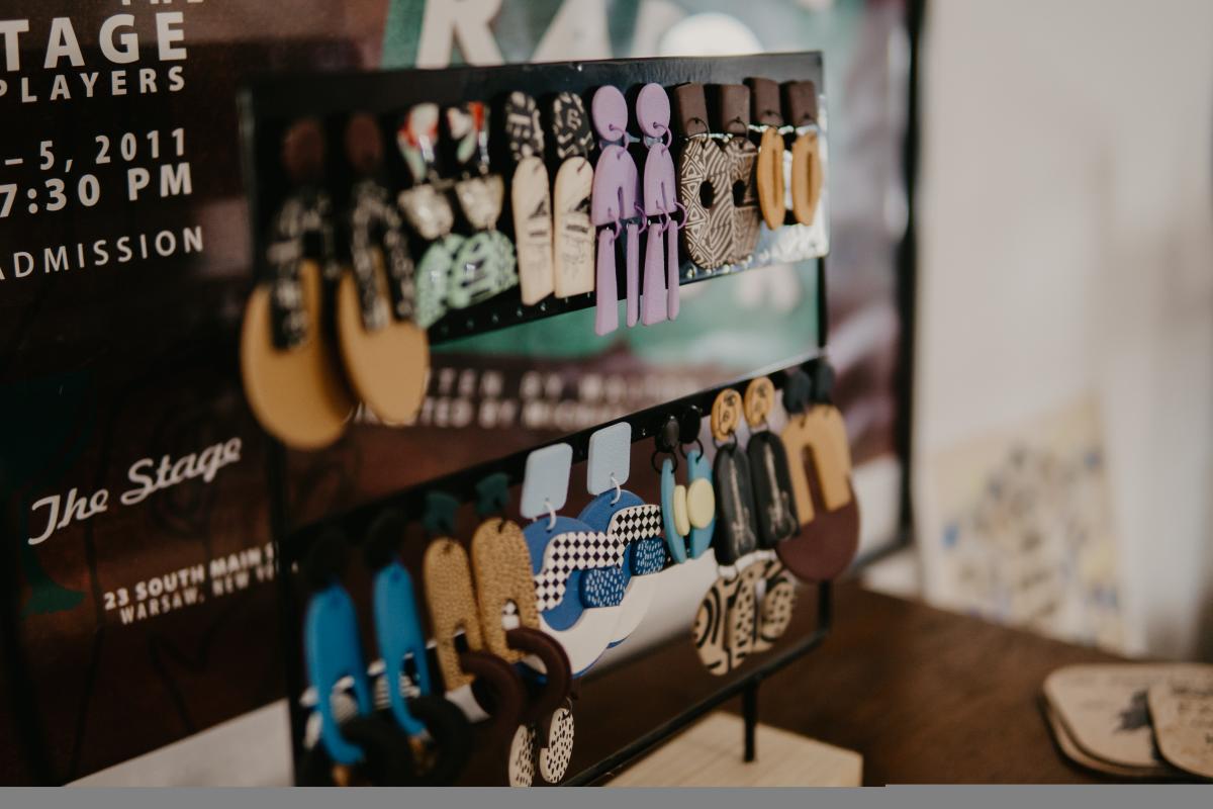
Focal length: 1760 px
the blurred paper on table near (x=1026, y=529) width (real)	11.5 centimeters
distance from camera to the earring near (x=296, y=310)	44.6 centimeters
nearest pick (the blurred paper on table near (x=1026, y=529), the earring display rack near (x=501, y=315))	the earring display rack
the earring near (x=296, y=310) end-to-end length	8.3 centimeters
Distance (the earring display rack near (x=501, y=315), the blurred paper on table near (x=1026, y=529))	61.1 centimeters
